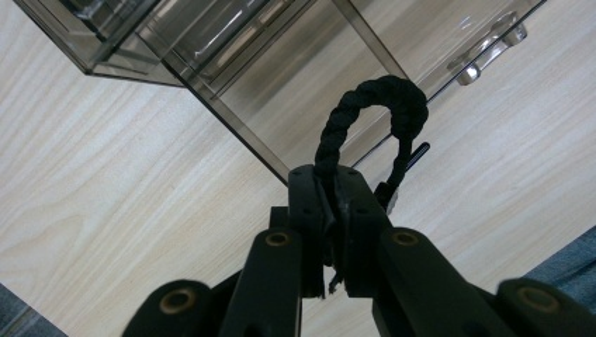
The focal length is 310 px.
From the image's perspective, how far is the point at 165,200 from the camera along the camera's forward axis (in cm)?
19.9

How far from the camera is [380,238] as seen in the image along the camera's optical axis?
2.86 inches

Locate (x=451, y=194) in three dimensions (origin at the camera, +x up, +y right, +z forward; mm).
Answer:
(-17, 102, 202)

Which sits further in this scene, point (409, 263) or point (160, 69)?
point (160, 69)

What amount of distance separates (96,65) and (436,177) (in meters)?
0.190

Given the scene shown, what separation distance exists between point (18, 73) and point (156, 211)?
0.115 m

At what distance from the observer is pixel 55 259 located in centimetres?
20.7

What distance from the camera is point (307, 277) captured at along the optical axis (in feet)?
0.250

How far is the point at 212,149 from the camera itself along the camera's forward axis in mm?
193

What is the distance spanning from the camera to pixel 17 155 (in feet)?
0.630

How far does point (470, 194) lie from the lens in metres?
0.202

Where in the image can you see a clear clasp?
(484, 48)

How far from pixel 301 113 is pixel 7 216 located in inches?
8.08

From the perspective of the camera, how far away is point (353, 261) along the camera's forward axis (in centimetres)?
7.5

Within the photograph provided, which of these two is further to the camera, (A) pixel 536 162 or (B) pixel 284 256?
(A) pixel 536 162

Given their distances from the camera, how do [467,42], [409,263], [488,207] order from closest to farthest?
[409,263]
[467,42]
[488,207]

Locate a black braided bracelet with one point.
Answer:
(373, 114)

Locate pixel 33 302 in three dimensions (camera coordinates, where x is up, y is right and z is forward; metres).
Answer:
(-0.094, -0.187, 0.214)

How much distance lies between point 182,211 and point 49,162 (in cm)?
8.8
